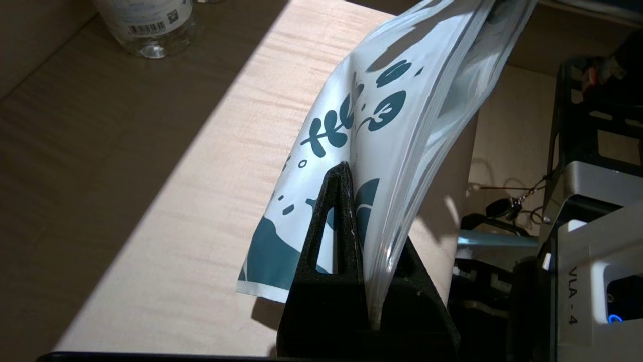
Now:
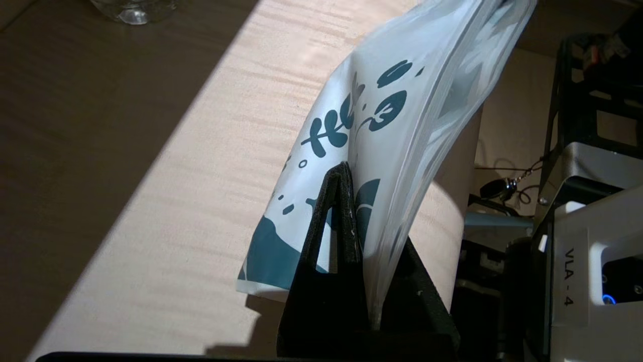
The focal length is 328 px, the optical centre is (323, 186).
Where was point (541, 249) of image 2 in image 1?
[545, 268]
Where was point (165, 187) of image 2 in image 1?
[176, 204]
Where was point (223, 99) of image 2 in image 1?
[230, 124]
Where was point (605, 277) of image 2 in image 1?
[611, 296]
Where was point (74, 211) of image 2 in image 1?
[94, 226]
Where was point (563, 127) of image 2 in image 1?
[564, 146]
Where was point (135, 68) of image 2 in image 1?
[152, 96]
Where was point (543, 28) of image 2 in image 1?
[549, 50]
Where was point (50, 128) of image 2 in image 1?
[77, 151]
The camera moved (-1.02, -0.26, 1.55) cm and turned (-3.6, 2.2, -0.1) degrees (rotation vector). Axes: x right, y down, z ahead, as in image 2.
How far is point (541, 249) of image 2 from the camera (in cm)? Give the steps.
Match in image 1: (545, 268)
Lens distortion: small
Corrected for the turn = (545, 268) rotated by (3.6, -2.2, 0.1) degrees = (524, 245)
Shift in x = 524 - 541 = -17 px
Pixels from centre = 524 - 323 = 201 px
Depth = (focal length * move right - pixels from centre * move ahead) / shift = (328 * (-1.02) - 201 * 1.55) / (-17) = (-334.56 - 311.55) / (-17) = -646.11 / (-17) = 38.0 cm
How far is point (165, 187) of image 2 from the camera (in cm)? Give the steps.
Match in image 1: (176, 204)
Lens distortion: small
Corrected for the turn = (176, 204) rotated by (3.6, -2.2, 0.1) degrees = (161, 183)
Shift in x = 161 - 165 = -4 px, too small to triangulate
Depth by eye: about 20.0 cm
